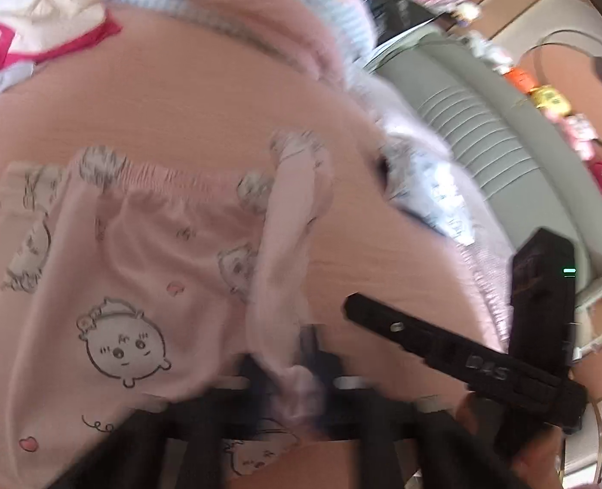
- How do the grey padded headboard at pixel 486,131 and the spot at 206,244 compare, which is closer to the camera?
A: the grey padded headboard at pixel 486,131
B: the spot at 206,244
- B: the spot at 206,244
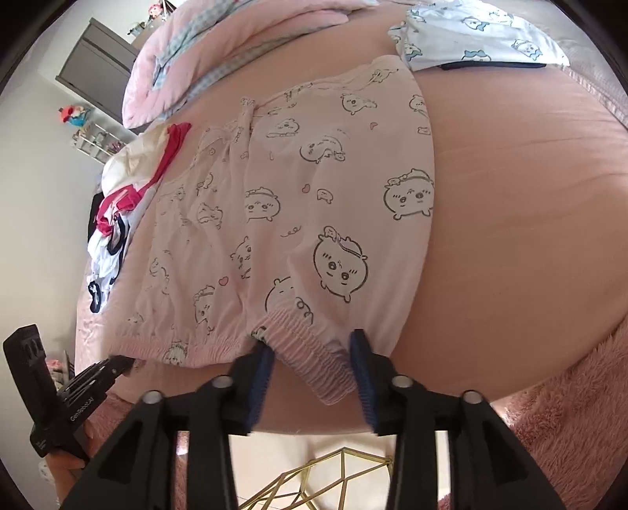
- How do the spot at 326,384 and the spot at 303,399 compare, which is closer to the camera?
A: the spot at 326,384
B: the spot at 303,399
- A: the spot at 326,384
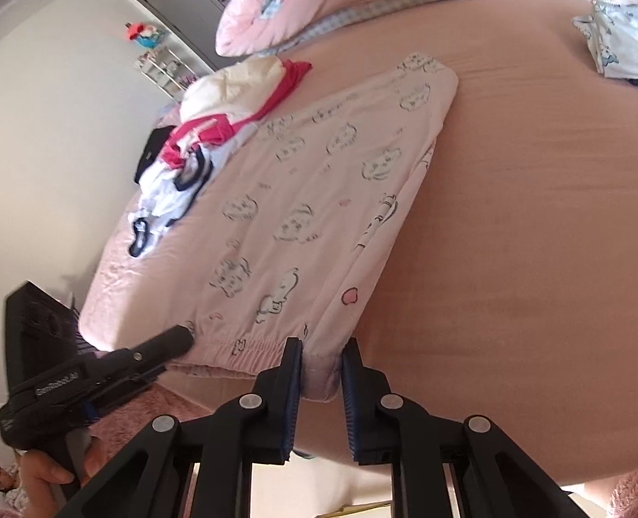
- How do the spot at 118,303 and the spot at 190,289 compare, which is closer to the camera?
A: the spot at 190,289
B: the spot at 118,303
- A: the spot at 190,289
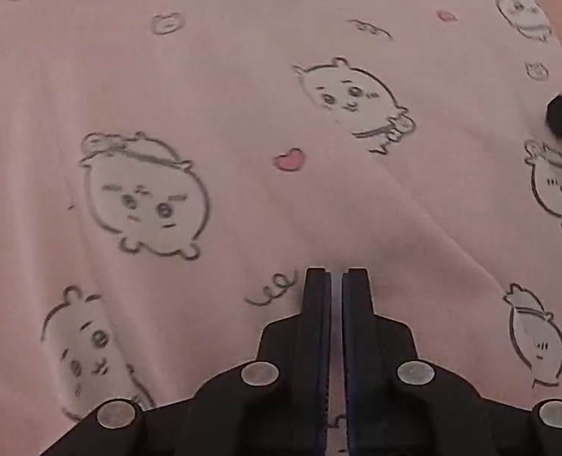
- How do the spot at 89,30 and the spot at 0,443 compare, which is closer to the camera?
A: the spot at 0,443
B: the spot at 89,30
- A: the spot at 0,443
